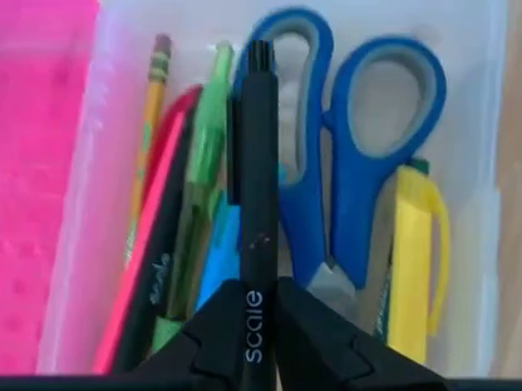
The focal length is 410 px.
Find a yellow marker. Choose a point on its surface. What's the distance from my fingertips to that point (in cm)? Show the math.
Where the fingertips would meet: at (262, 300), depth ≈ 11.0 cm
Yellow marker: at (420, 207), depth ≈ 12.6 cm
Ahead = object depth − fingertip depth = 12.6 − 11.0 = 1.6 cm
Right of the fingertips ≈ 5.1 cm
Down from the fingertips ≈ -2.6 cm
Straight-line distance = √(ahead² + right² + down²) = √(1.6² + 5.1² + (-2.6)²) = 5.9 cm
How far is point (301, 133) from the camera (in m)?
0.142
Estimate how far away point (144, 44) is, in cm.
16.1
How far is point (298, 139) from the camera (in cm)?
14.3
